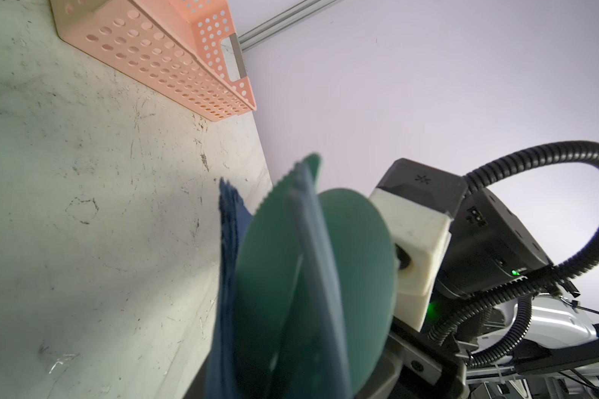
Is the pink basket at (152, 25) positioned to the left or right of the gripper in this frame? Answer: The answer is left.
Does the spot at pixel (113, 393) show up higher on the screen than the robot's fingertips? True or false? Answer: False.
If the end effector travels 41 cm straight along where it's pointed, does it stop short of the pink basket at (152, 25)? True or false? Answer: False
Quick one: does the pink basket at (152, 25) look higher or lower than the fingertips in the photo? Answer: The pink basket at (152, 25) is higher in the photo.
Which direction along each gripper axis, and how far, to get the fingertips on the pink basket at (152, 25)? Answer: The gripper should go 10.3 cm to the left, 11.5 cm up and 20.7 cm forward.
